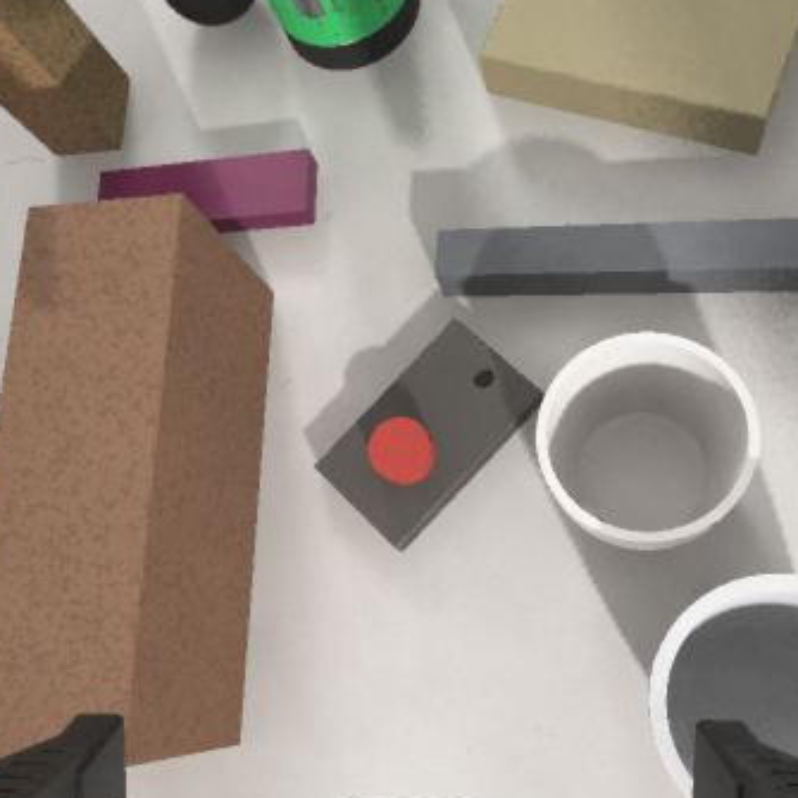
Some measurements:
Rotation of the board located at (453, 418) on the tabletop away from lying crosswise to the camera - 45 deg
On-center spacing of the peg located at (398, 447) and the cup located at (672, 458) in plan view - 7.7 cm
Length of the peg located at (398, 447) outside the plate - 0.9 cm
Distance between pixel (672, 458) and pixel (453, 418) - 7.2 cm
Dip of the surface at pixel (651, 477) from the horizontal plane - 0 deg
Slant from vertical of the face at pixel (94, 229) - 90 deg
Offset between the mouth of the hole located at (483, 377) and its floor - 0.4 cm
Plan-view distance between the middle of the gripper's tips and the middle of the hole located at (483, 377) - 11.1 cm
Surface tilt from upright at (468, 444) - 90 deg
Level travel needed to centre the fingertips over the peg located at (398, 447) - 9.1 cm
